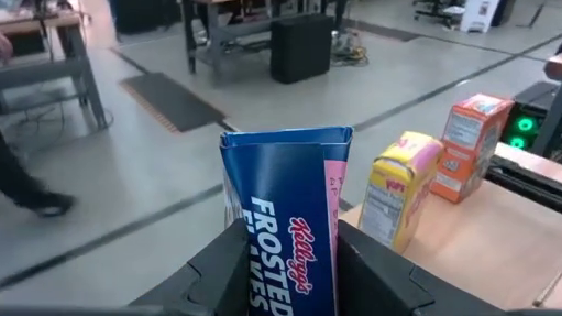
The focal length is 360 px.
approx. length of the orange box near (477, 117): 130 mm.
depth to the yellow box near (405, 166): 299 mm.
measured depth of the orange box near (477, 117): 387 mm.
